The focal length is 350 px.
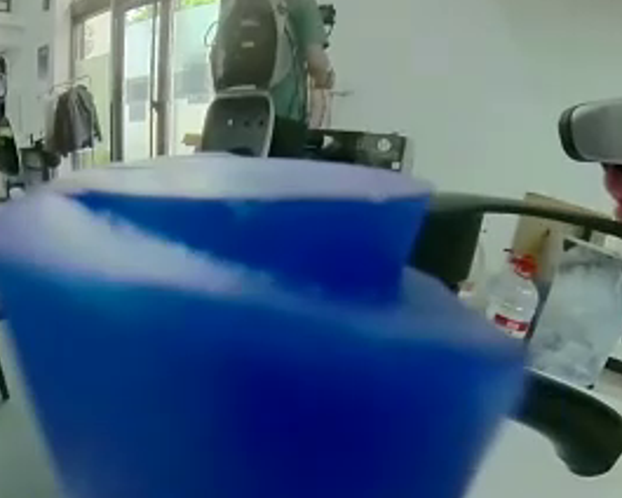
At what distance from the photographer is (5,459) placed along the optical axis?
53.0 cm

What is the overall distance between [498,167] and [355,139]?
3.667 ft

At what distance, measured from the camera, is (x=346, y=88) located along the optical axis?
268.0cm

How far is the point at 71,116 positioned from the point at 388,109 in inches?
129.93

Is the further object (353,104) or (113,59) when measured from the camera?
(113,59)

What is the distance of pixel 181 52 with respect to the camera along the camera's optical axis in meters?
3.41

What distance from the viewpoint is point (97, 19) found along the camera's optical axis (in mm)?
3716

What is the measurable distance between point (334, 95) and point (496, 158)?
1.22m

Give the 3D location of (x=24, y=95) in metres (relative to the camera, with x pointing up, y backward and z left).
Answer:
(2.417, -3.944, 3.812)

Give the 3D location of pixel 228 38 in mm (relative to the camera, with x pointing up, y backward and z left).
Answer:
(906, -1433, 307)

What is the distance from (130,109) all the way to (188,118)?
0.90 m

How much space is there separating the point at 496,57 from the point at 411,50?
56.8 centimetres

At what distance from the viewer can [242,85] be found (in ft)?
4.82

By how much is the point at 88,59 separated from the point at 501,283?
4995mm

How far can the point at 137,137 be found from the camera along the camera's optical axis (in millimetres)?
3808

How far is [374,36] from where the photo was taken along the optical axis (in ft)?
8.36

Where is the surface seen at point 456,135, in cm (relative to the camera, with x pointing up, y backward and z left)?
(80.3, -250.5, -101.4)

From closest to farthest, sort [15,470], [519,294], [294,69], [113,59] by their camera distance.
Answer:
1. [15,470]
2. [294,69]
3. [519,294]
4. [113,59]

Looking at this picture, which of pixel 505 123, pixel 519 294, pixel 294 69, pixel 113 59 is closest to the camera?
pixel 294 69

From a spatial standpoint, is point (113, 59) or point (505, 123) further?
point (113, 59)

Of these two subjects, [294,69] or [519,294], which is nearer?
[294,69]

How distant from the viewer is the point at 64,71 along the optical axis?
3.83 m

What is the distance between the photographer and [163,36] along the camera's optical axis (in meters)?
3.42
